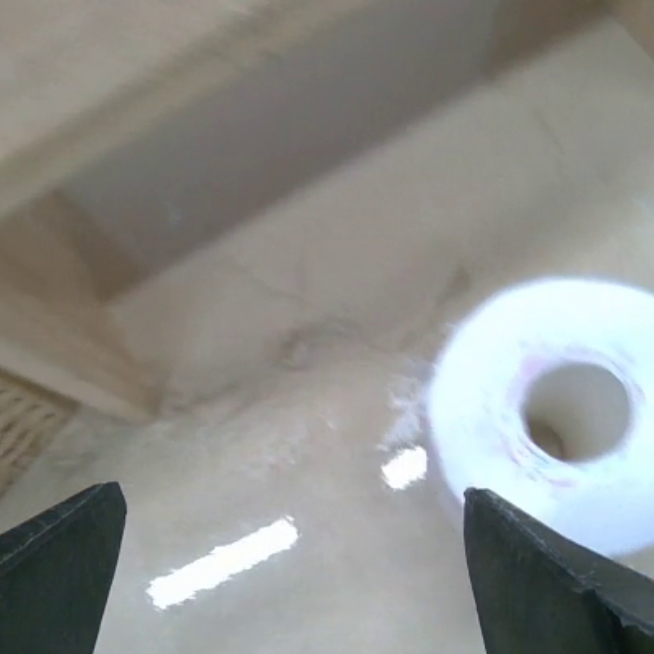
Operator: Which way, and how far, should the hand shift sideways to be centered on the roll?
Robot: Close to 0.112m right.
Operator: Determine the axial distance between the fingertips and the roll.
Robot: 0.086m in the pointing direction.
